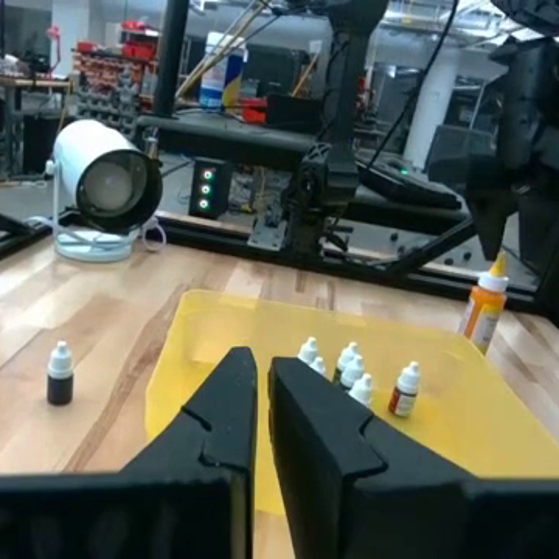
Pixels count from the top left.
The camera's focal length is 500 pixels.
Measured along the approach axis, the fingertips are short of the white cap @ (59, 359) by 25 centimetres.
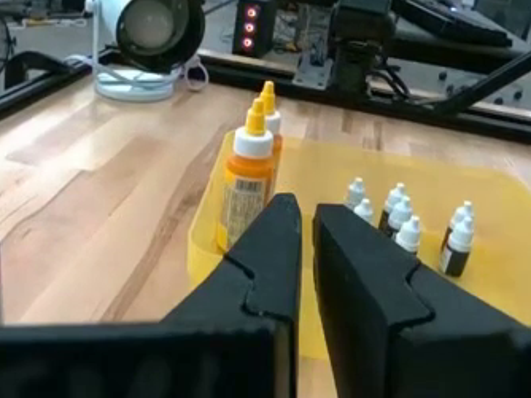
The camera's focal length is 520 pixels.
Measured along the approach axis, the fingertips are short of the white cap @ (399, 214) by 25 centimetres.
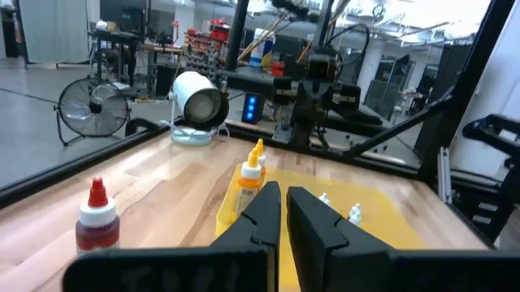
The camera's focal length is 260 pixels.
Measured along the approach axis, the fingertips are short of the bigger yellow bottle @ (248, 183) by 23 centimetres.
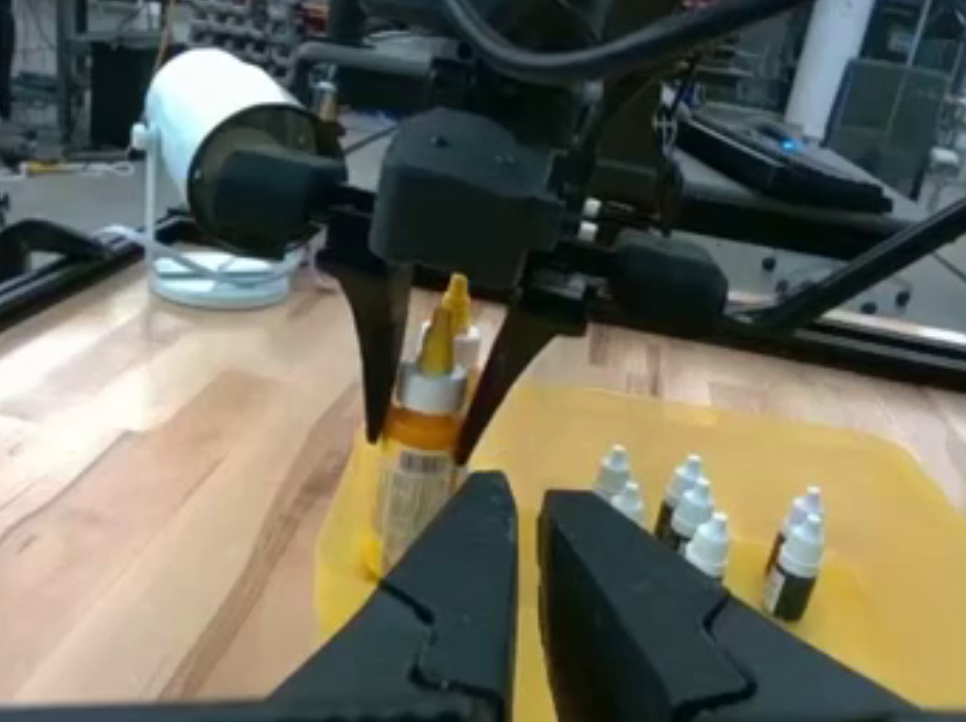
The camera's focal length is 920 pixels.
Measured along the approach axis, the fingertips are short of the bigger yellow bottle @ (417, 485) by 23 centimetres.
